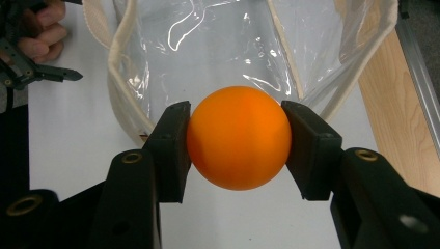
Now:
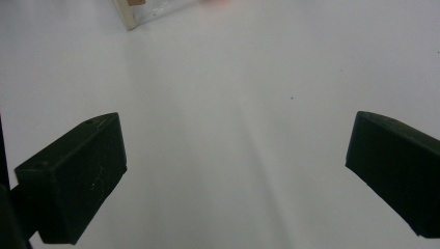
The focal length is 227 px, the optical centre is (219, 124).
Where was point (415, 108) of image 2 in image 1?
out of view
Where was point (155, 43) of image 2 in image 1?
hidden
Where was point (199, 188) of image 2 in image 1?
out of view
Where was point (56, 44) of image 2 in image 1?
[81, 144]
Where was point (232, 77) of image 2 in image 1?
[211, 210]
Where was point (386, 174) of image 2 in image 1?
on the gripper
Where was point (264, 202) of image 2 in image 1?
out of view
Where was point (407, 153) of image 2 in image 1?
on the gripper
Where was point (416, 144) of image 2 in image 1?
on the gripper
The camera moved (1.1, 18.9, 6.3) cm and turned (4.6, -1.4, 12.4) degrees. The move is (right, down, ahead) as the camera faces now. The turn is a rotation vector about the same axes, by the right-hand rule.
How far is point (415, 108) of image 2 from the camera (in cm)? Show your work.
Match in image 1: out of view, so can't triangulate
Estimated depth ~ 21.3 cm
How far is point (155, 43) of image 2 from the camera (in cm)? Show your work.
Match in image 1: hidden, so can't triangulate
Estimated depth ~ 25.0 cm
